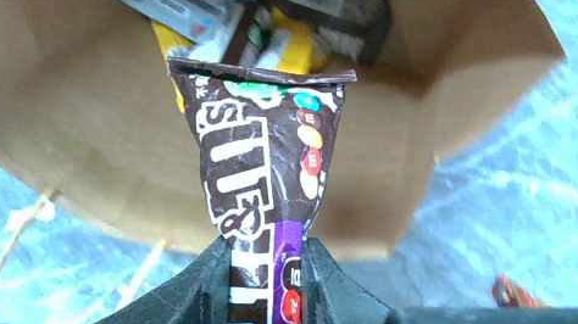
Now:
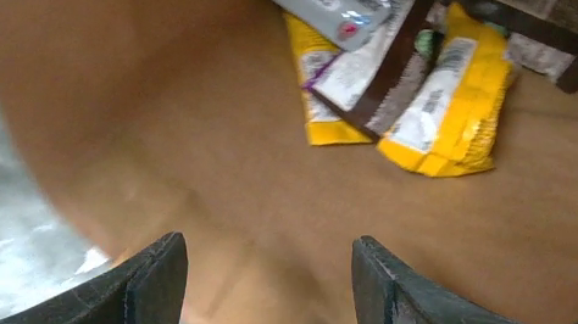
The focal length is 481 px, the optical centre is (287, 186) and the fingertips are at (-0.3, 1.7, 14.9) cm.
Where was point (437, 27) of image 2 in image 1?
[263, 25]
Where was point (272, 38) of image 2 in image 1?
[144, 39]
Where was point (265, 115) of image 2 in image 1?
[144, 95]
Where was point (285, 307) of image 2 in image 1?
[172, 213]
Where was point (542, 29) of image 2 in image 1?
[337, 23]
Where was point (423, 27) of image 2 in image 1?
[253, 25]
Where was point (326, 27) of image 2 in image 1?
[182, 29]
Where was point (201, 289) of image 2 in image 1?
[111, 209]
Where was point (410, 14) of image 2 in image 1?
[242, 16]
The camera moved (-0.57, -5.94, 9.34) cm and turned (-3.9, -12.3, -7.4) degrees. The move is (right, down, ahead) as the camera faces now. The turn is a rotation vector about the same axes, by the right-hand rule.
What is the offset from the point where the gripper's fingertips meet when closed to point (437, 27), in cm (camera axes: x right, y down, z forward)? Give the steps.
Match in image 1: (263, 25)
Lens distortion: small
With the camera's turn undone = (263, 25) rotated by (3.9, 12.3, 7.4) degrees = (392, -11)
Shift in x = 392 - 437 = -45 px
Pixels from centre = 392 - 287 = 105 px
Depth = (focal length × move right - pixels from centre × move ahead) / shift = (481 × (-0.57) - 105 × 9.34) / (-45) = (-274.17 - 980.7) / (-45) = -1254.87 / (-45) = 27.9 cm
Right of the camera = (x - centre x) × depth / focal length = (437 - 287) × 27.9 / 481 = 8.7 cm
Down from the camera = (y - centre y) × depth / focal length = (27 - 186) × 27.9 / 481 = -9.2 cm
Offset = (right, down, depth) - fingertips = (8.7, -9.2, 27.9) - (-0.3, 1.7, 14.9) = (9.0, -10.9, 13.0) cm
Between the fingers? no
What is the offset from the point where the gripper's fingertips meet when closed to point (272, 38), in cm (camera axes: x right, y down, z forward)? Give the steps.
Match in image 1: (144, 39)
Lens distortion: small
With the camera's turn undone = (144, 39) rotated by (3.9, 12.3, 7.4) degrees = (271, -2)
Shift in y = -2 - 38 = -40 px
Pixels from centre = -2 - 186 = -188 px
Depth = (focal length × move down - pixels from centre × move ahead) / shift = (481 × (-5.94) - (-188) × 9.34) / (-40) = (-2857.14 - (-1755.92)) / (-40) = -1101.22 / (-40) = 27.5 cm
Right of the camera = (x - centre x) × depth / focal length = (272 - 287) × 27.5 / 481 = -0.9 cm
Down from the camera = (y - centre y) × depth / focal length = (38 - 186) × 27.5 / 481 = -8.5 cm
Offset = (right, down, depth) - fingertips = (-0.9, -8.5, 27.5) - (-0.3, 1.7, 14.9) = (-0.6, -10.2, 12.6) cm
Between the fingers? no
